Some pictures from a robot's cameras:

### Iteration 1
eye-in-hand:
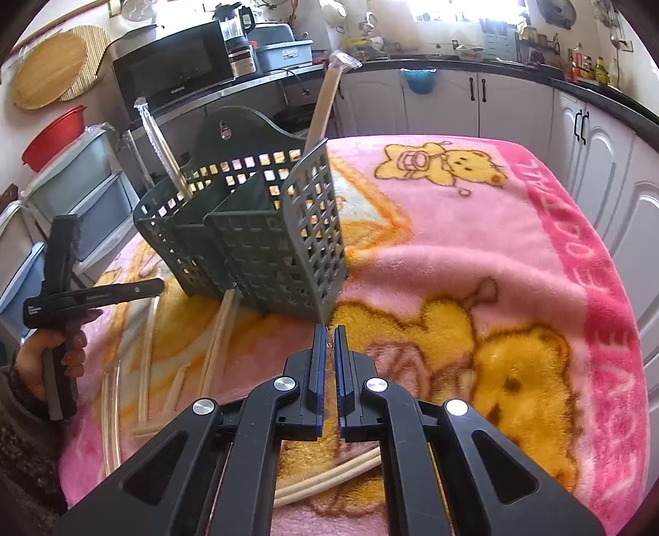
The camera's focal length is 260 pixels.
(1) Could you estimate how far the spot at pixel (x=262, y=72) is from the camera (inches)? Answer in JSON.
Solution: {"answer_in": 36}
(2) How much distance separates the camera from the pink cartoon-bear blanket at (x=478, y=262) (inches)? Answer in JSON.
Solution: {"answer_in": 8}
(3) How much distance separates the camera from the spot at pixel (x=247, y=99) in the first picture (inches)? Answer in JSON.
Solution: {"answer_in": 49}

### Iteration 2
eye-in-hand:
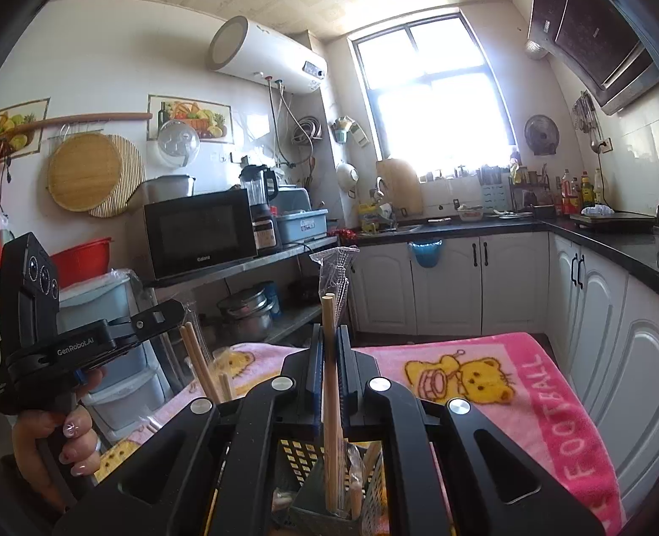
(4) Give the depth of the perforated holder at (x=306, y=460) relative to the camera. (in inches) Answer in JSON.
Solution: {"answer_in": 8}
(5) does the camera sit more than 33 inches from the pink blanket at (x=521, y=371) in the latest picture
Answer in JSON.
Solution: {"answer": false}
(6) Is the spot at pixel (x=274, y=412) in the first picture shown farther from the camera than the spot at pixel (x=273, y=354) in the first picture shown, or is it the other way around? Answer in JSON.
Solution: {"answer": "spot at pixel (x=273, y=354) in the first picture shown"}
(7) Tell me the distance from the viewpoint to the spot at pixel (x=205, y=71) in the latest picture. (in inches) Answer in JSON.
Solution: {"answer_in": 46}
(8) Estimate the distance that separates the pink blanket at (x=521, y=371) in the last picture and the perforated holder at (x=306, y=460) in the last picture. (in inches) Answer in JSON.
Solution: {"answer_in": 16}
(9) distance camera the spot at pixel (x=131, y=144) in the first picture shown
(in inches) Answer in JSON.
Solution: {"answer_in": 22}
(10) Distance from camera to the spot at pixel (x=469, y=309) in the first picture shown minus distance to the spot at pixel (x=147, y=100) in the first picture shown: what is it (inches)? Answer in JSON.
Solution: {"answer_in": -14}
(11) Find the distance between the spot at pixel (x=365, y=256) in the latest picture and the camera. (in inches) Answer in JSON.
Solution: {"answer_in": 63}
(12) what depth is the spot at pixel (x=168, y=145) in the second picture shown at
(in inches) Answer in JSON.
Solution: {"answer_in": 41}
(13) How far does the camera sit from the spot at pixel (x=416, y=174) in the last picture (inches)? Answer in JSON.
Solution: {"answer_in": 73}
